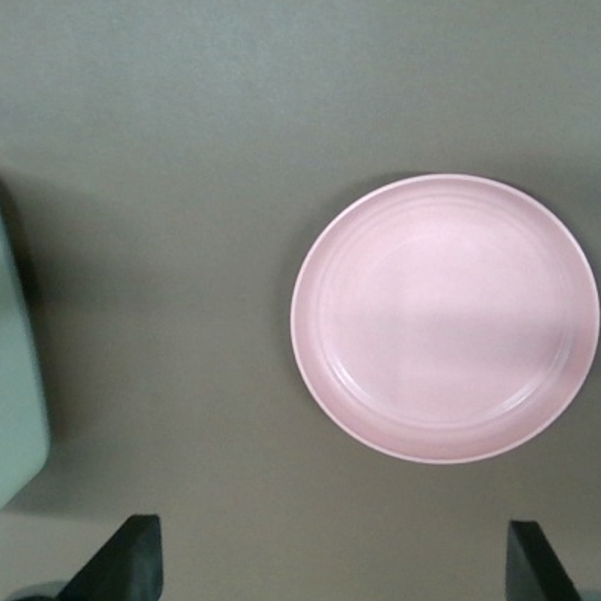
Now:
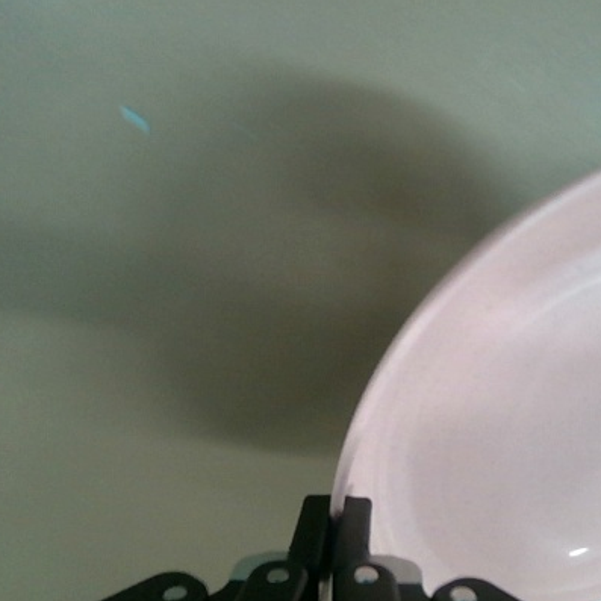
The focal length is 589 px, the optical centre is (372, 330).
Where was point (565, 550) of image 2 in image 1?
out of view
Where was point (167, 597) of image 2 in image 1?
on the gripper
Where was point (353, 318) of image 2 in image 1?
out of view
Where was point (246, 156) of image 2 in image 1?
out of view
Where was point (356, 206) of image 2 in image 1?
out of view
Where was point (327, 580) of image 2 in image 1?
on the gripper
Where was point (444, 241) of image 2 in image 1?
out of view
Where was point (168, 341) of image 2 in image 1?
out of view
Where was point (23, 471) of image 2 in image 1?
[588, 499]
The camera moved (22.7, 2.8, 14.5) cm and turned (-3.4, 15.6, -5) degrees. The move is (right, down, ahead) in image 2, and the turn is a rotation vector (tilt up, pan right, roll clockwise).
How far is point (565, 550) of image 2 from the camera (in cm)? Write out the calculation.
Same point in image 1: out of view, so can't triangulate
Depth ≈ 20.8 cm
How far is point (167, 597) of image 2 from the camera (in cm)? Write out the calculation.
Same point in image 1: it moves with the camera, so can't triangulate
Depth ≈ 10.8 cm
